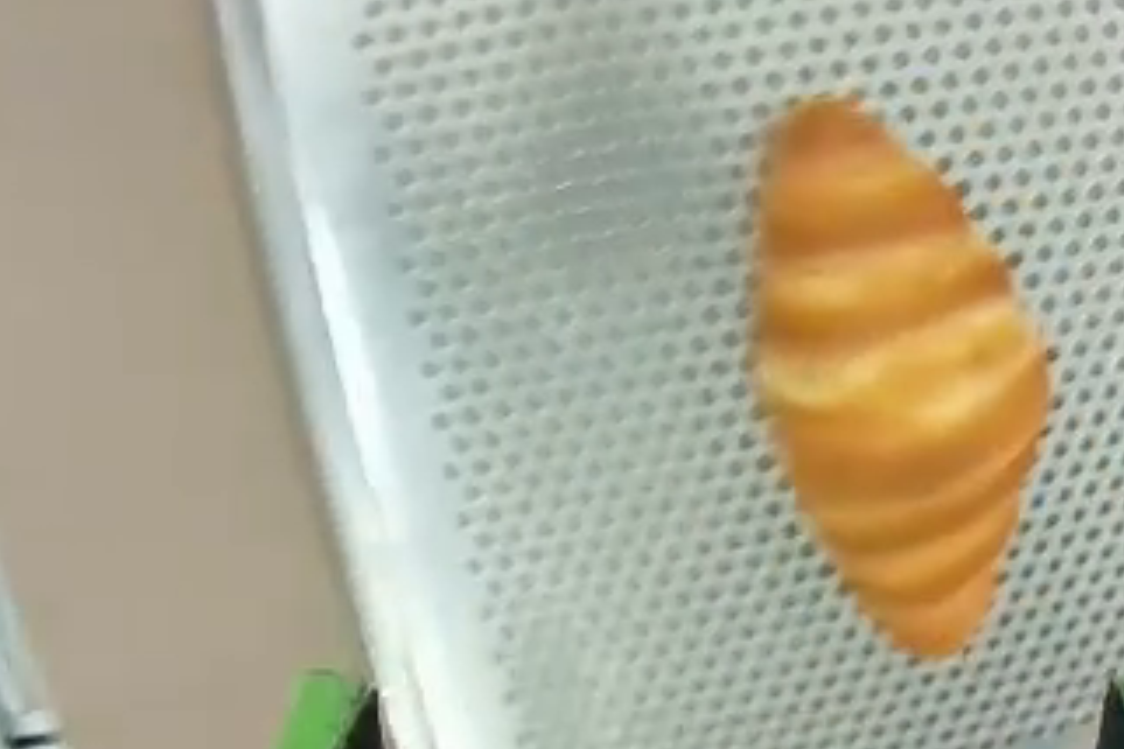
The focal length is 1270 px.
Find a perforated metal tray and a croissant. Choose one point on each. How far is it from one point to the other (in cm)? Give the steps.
Perforated metal tray: at (523, 29), depth: about 29.6 cm
Croissant: at (898, 351), depth: about 28.1 cm
Offset across the image: about 11.7 cm
Depth offset = 29.6 - 28.1 = 1.5 cm
Total distance = sqrt(offset across the image^2 + depth offset^2) = sqrt(11.7^2 + 1.5^2) = 11.8 cm
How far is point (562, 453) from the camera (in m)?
0.325
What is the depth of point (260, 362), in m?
0.311
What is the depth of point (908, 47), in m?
0.308
